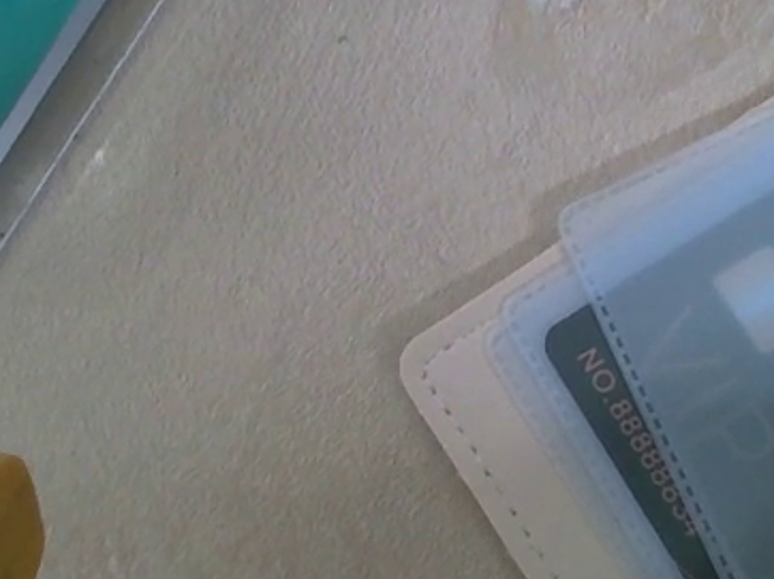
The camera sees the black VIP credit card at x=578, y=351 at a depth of 4 inches.
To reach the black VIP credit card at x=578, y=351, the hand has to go right.
